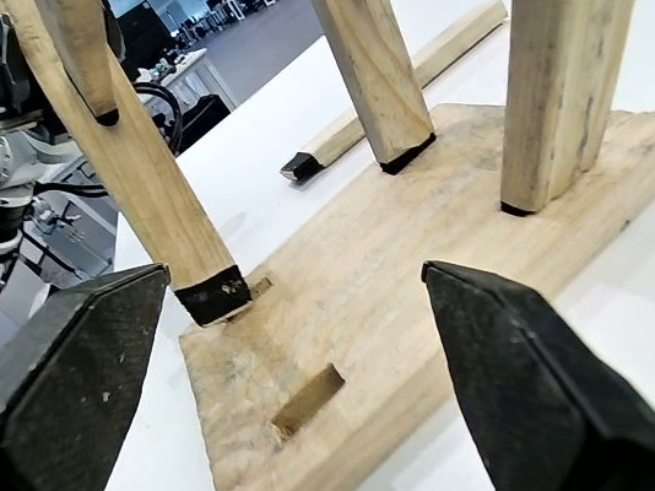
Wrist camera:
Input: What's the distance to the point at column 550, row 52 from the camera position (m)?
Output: 0.13 metres
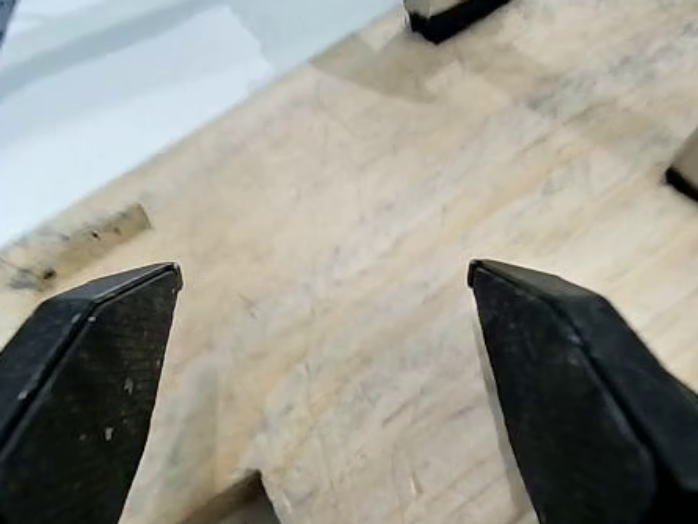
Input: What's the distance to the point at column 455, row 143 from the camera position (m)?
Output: 0.14 metres
